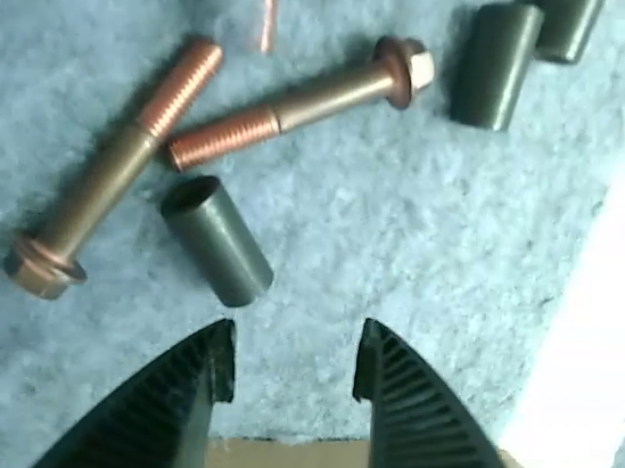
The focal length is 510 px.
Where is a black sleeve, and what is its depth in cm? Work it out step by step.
Location: (216, 240)
Opposite edges: (180, 181), (252, 301)
Size in pixels = √((252 − 180)² + (301 − 181)²) = 140 px
True size ≈ 3.9 cm
Distance from the camera = focal length × true size / size in pixels = 510 × 3.9 / 140 = 14.2 cm
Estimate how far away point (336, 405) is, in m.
0.189
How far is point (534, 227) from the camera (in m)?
0.195
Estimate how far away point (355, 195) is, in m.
0.161
